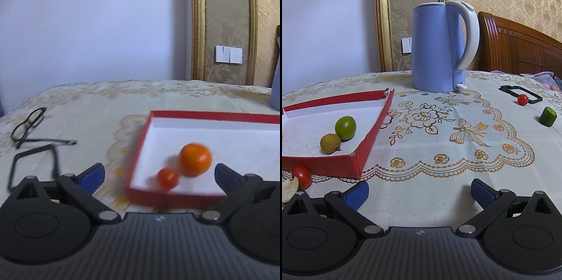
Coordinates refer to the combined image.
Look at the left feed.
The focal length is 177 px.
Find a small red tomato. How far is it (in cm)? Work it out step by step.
Location: (167, 177)
Edge pixels: (160, 169), (174, 187)
Span in the image = √((174 - 160)² + (187 - 169)²) = 23 px
True span ≈ 2.6 cm
Distance from the camera = focal length · true span / span in the image = 177 · 2.6 / 23 = 20.0 cm
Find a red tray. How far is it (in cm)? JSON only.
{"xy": [224, 114], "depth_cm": 31.6}
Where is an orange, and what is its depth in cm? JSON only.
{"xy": [195, 159], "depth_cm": 20.7}
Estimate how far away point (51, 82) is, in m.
0.843
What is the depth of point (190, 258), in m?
0.039
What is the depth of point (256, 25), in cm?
79.4
